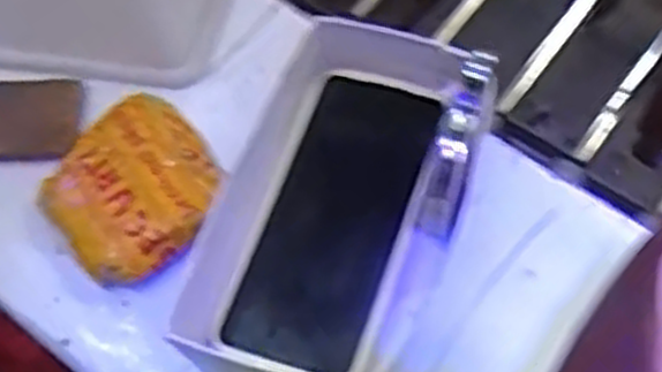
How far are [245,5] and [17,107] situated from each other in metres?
0.140

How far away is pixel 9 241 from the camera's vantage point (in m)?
0.513

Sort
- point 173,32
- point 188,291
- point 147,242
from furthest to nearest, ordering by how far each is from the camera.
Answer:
point 173,32
point 147,242
point 188,291

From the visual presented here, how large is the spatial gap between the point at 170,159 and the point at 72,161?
0.171 ft

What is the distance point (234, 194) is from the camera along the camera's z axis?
17.62 inches

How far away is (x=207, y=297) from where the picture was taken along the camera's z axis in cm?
44.6

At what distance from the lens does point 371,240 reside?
18.41 inches

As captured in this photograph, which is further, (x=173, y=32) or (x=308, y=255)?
(x=173, y=32)

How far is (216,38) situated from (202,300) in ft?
0.579

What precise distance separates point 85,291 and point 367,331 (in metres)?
0.155

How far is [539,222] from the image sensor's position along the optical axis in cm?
47.7

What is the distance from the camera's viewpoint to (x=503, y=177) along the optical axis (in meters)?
0.489

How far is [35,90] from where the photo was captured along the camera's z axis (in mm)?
556

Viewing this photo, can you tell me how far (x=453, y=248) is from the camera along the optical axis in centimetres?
47.3

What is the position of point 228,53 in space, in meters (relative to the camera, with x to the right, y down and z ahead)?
(-0.058, -0.077, 0.558)

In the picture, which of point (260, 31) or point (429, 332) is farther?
point (260, 31)

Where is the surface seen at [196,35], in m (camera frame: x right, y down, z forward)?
(-0.075, -0.085, 0.545)

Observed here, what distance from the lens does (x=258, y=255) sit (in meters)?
0.471

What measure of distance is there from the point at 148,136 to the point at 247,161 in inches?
3.21

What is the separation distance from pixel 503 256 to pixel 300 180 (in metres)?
0.113

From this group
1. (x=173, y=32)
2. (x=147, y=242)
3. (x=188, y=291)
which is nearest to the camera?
(x=188, y=291)

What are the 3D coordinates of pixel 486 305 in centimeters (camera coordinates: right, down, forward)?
(7.8, 6.1, 46.2)

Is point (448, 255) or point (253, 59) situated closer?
point (448, 255)
